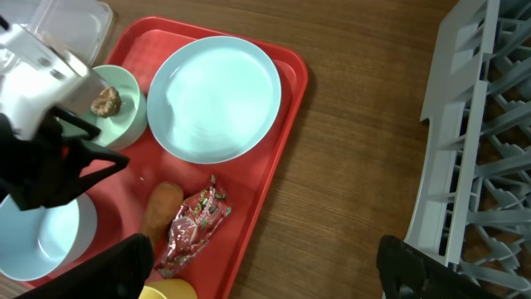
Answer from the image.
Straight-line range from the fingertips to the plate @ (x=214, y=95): 31.1 cm.
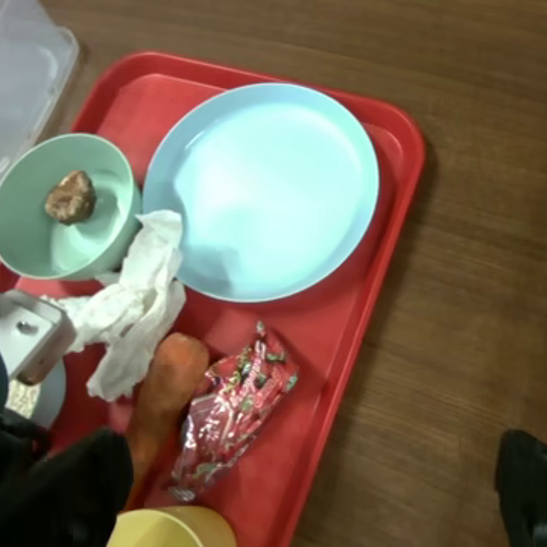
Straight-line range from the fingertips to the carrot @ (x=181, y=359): 25.2 cm.
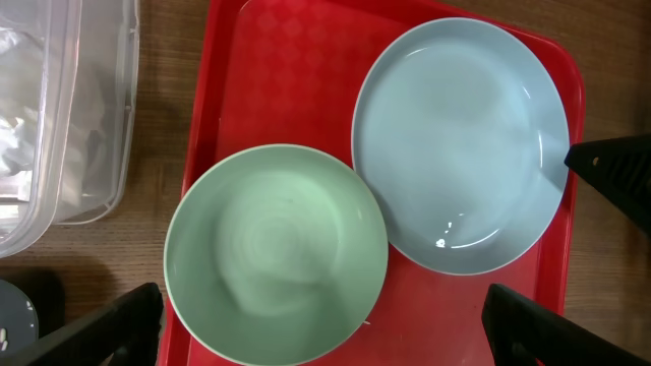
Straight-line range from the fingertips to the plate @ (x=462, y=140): 20.7 cm.
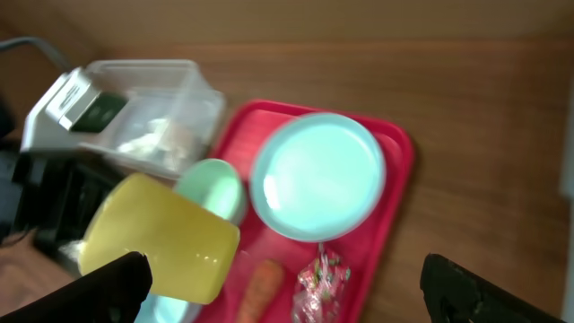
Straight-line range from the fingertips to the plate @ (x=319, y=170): 32.3 cm.
